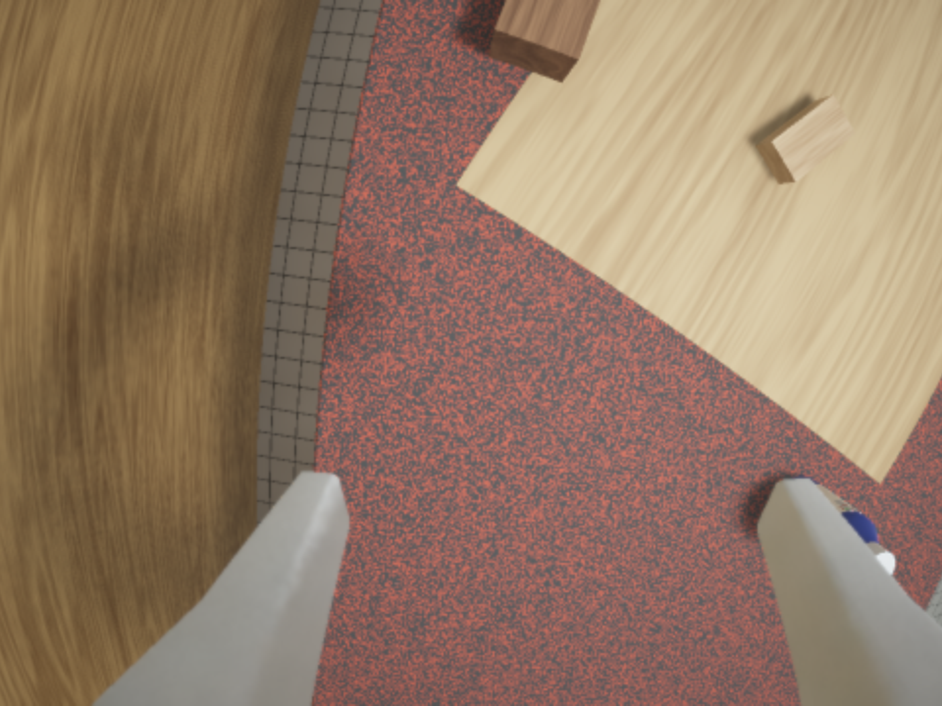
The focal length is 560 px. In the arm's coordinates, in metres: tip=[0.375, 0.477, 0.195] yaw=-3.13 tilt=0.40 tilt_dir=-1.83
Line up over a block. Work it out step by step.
Block: pixel (542, 34)
Where the gripper would land: (487, 329)
Gap right in the image ≈ 0.020 m
Gap up in the image ≈ 0.150 m
Image right, in the arm's axes = (cos(yaw), sin(yaw)) = (cos(-3.13), sin(-3.13)) = (-1.000, -0.012)
Image up, in the arm's axes = (-sin(yaw), cos(yaw)) = (0.012, -1.000)
Move = gap right × image right + gap up × image up = 0.020 × (-1.000, -0.012) + 0.150 × (0.012, -1.000) = (-0.018, -0.150) m
New position = tip + move = (0.375, 0.477) + (-0.018, -0.150) = (0.357, 0.327) m
Distance to move = √((-0.018)² + (-0.150)²) = 0.151 m
Lined up before moving (within 0.02 m)? 0.151 ≥ 0.02, so no
